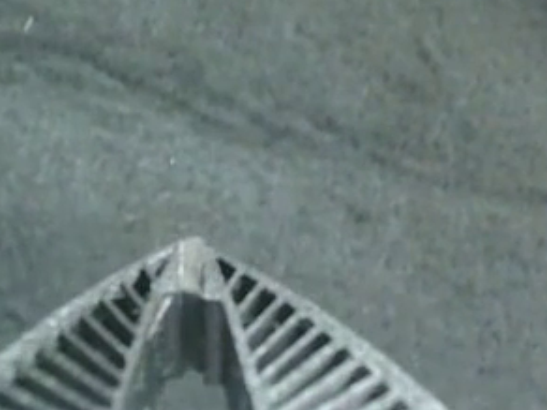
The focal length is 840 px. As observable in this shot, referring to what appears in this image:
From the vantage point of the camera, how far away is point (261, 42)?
258 millimetres

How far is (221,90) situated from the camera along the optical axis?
0.252 meters

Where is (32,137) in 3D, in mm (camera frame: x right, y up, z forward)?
(-67, 19, 238)

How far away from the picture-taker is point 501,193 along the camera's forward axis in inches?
10.17

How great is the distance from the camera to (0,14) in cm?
24.3

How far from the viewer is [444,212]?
0.254 meters

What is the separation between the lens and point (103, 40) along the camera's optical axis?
24.8 centimetres

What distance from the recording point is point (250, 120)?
0.826 ft

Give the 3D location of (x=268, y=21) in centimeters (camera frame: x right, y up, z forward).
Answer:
(-0.1, 5.7, 25.9)

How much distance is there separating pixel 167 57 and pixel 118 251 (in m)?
0.061

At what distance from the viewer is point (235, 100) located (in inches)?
9.94

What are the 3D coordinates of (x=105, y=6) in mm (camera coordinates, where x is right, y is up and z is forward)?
(-50, 59, 251)

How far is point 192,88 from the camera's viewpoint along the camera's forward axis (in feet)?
0.821
